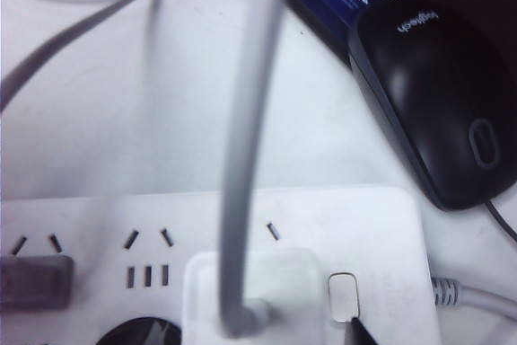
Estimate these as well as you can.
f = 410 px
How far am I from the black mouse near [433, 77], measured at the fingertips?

0.132 m

